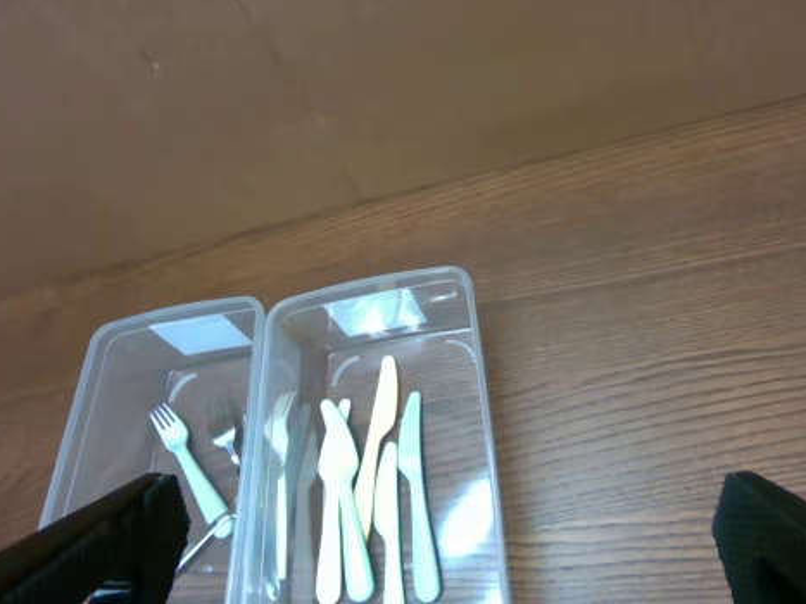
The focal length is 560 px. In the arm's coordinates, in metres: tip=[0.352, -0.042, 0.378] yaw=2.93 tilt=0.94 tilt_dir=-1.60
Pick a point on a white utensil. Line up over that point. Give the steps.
White utensil: at (385, 408)
Where the gripper would land: (567, 569)
Offset right in the image: about -0.152 m
Offset up in the image: about 0.136 m
Image right, in the arm's axes = (cos(yaw), sin(yaw)) = (cos(2.93), sin(2.93)) = (-0.978, 0.210)
Image up, in the arm's axes = (-sin(yaw), cos(yaw)) = (-0.210, -0.978)
Move = offset right * image right + offset up * image up = -0.152 * (-0.978, 0.210) + 0.136 * (-0.210, -0.978) = (0.120, -0.165) m
New position = tip + move = (0.352, -0.042) + (0.120, -0.165) = (0.472, -0.207) m
Length of the move = sqrt(0.120^2 + (-0.165)^2) = 0.204 m
Lined up already (within 0.02 m)? 0.204 >= 0.02, so no
